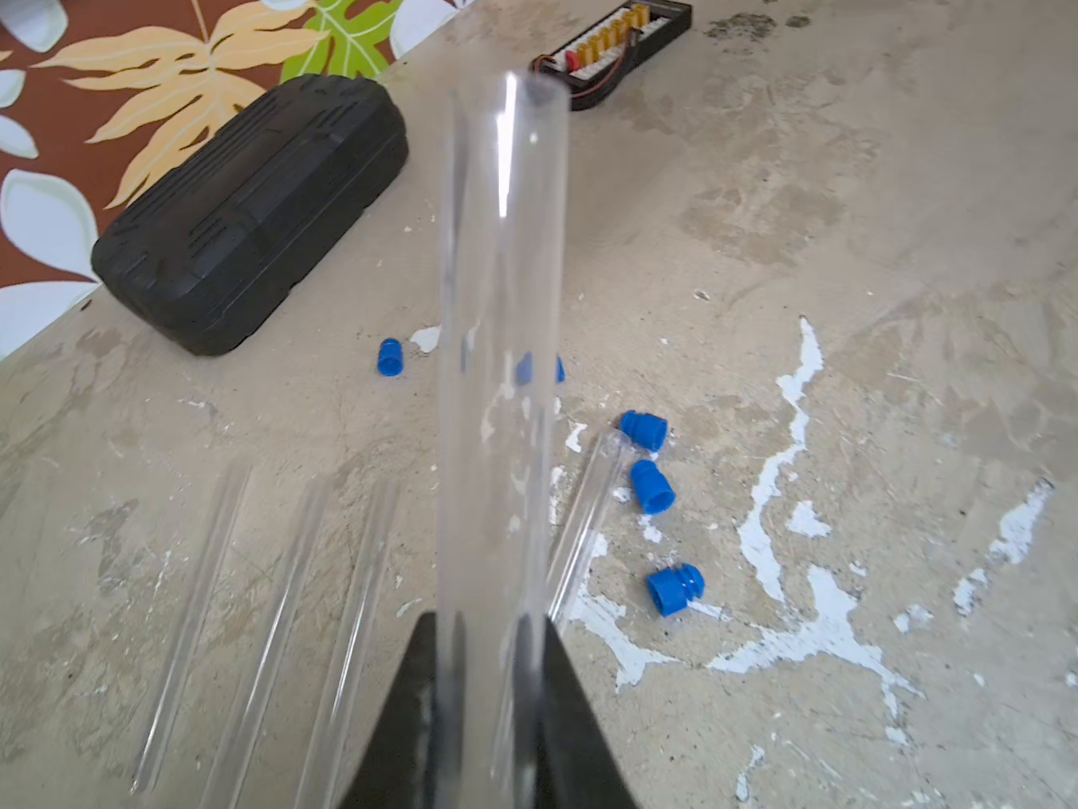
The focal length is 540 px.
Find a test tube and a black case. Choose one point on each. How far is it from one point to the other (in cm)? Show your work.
Test tube: at (233, 483), depth ~ 32.4 cm
Black case: at (201, 258), depth ~ 35.4 cm
Difference in the image plane ~ 13.6 cm
Depth difference = 35.4 - 32.4 = 3.0 cm
Distance = sqrt(difference in the image plane**2 + depth difference**2) = sqrt(13.6**2 + 3.0**2) = 13.9 cm
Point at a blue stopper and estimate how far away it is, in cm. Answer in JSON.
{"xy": [674, 586], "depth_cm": 22.1}
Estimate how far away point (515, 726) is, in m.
0.07
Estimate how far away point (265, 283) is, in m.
0.39
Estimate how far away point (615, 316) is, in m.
0.33
